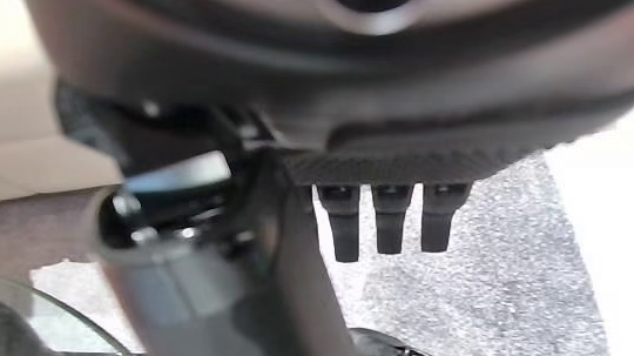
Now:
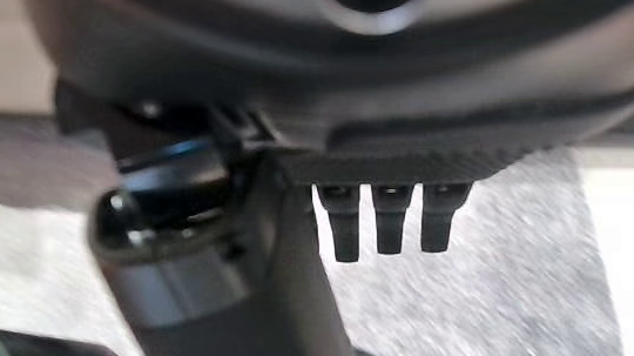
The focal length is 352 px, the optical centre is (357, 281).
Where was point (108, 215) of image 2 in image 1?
on the gripper
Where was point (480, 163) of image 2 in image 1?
on the gripper
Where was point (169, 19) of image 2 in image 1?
on the gripper
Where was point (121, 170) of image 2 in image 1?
on the gripper
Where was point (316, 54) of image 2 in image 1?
on the gripper
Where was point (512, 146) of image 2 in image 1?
on the gripper
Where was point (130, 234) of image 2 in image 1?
on the gripper
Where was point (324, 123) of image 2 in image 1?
on the gripper
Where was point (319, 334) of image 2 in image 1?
on the gripper
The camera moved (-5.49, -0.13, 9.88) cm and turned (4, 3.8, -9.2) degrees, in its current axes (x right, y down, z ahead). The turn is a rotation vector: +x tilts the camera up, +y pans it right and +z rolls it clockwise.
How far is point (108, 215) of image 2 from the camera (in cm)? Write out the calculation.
In image 1: it moves with the camera, so can't triangulate
Depth ≈ 5.5 cm
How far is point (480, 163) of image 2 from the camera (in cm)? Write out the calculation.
In image 1: it moves with the camera, so can't triangulate
Depth ≈ 7.2 cm
